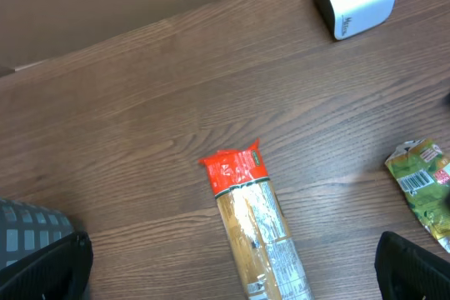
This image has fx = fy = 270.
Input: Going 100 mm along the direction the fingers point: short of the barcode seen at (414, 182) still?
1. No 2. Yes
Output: 2. Yes
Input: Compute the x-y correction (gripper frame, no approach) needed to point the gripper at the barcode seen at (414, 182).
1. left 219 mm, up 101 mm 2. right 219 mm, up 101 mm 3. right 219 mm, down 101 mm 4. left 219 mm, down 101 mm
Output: 3. right 219 mm, down 101 mm
